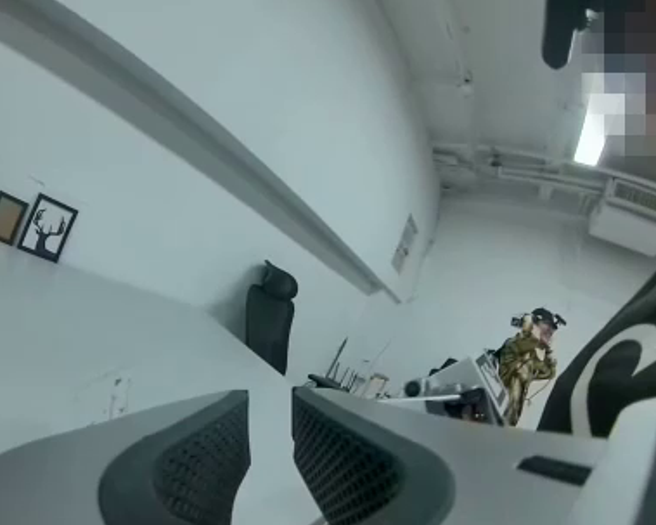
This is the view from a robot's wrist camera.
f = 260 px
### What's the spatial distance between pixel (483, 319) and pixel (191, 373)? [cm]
About 273.9 cm.

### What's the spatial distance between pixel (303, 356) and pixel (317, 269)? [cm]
About 66.1 cm.

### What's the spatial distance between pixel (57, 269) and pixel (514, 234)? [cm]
About 354.1 cm.

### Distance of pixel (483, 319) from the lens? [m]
About 2.485 m.

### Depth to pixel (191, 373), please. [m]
About 0.497 m.

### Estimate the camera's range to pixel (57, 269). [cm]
About 53.7 cm.

